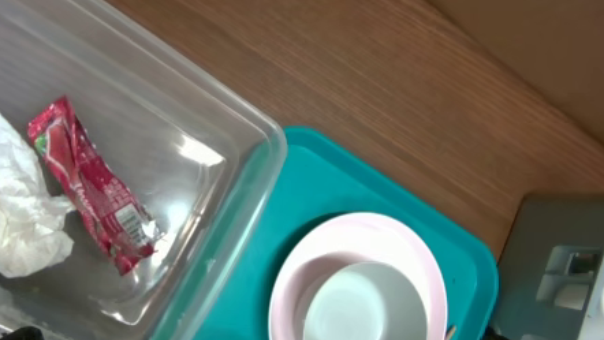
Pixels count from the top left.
### Please tell me the depth of the point at x=116, y=160 as seen from the camera. Measure in millimeters.
about 344 millimeters

### If you measured from the camera, would the point at x=386, y=86 or the point at x=593, y=175 be closer?
the point at x=386, y=86

### nearer the camera? the point at x=577, y=11 or the point at x=104, y=159
the point at x=104, y=159

### which is nearer, the point at x=23, y=299 or the point at x=443, y=329
the point at x=23, y=299

### need distance the point at x=443, y=329 to the point at x=593, y=175
Measure in millimeters.
about 312 millimeters

